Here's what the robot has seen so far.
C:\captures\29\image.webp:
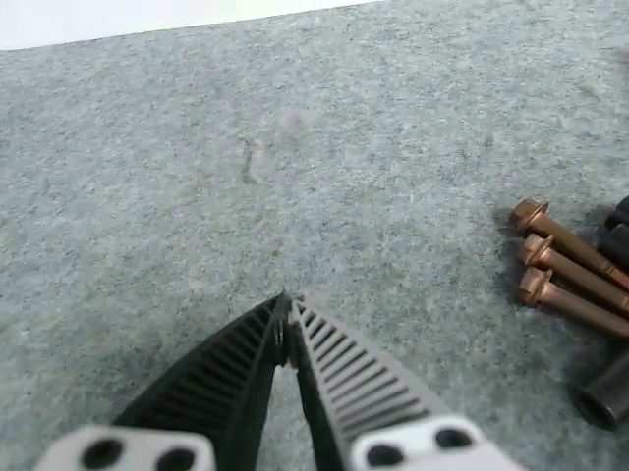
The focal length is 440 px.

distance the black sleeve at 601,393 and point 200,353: Approx. 13.3 centimeters
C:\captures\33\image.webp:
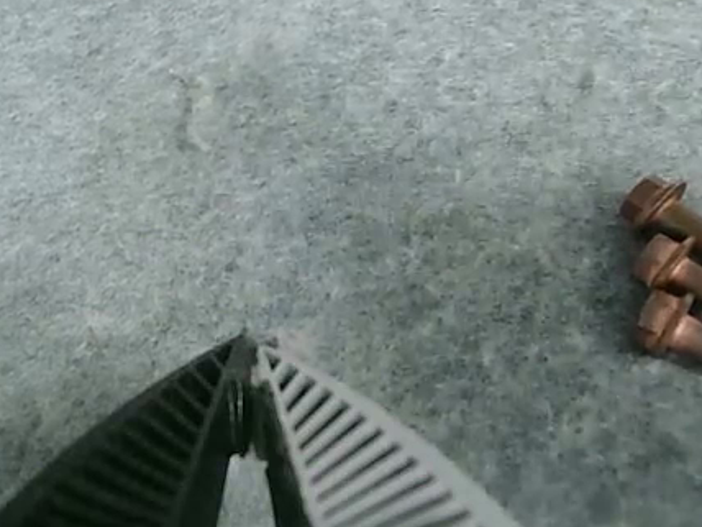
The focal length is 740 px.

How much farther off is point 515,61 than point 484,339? Approx. 6.4 centimeters
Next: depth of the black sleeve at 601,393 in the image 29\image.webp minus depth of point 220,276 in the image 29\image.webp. Approx. -6.4 centimeters
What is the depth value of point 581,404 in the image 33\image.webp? Approx. 18.3 centimeters
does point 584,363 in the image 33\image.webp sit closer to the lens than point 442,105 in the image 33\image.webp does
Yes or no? Yes
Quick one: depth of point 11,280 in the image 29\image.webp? Approx. 22.4 centimeters
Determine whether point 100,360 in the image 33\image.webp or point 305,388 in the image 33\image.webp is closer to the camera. Point 305,388 in the image 33\image.webp
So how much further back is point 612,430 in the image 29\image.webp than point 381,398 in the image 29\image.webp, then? Approx. 6.1 centimeters
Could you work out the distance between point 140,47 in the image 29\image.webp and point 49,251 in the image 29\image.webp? Approx. 20.4 centimeters
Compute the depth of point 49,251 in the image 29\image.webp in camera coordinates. Approx. 23.3 centimeters
